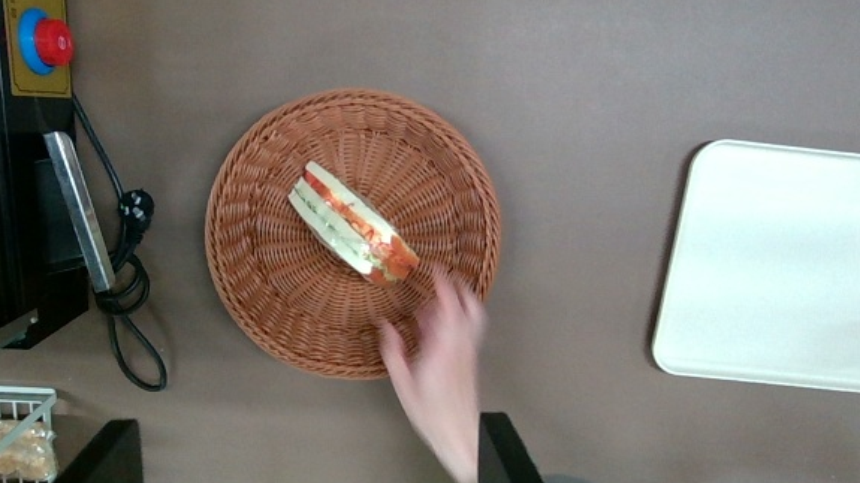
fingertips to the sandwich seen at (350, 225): 0.364 m
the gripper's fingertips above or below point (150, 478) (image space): above
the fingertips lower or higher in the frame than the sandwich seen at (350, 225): lower
